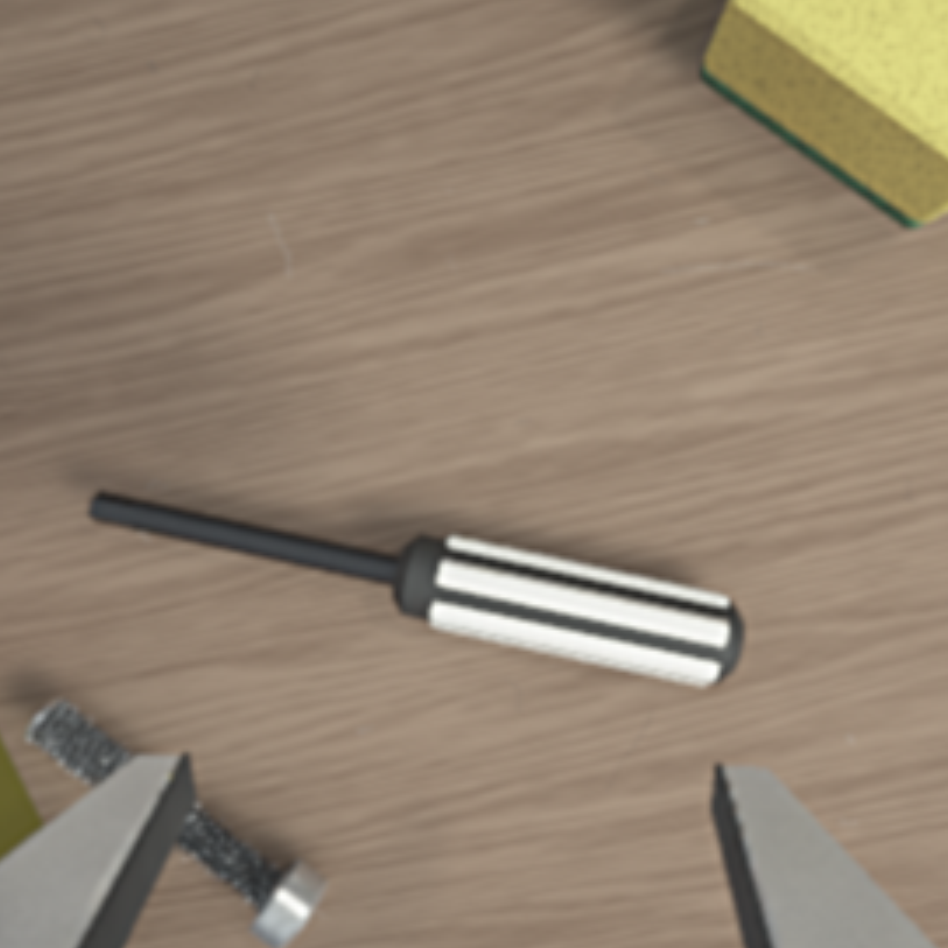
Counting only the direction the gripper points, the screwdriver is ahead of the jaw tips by 73mm.
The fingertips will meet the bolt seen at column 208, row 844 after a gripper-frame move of 64mm left, 71mm down and 60mm forward.
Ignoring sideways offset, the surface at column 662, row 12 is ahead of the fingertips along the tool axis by 135mm.
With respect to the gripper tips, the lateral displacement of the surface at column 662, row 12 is 40mm right.
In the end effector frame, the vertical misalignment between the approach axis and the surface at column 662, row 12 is 105mm up.
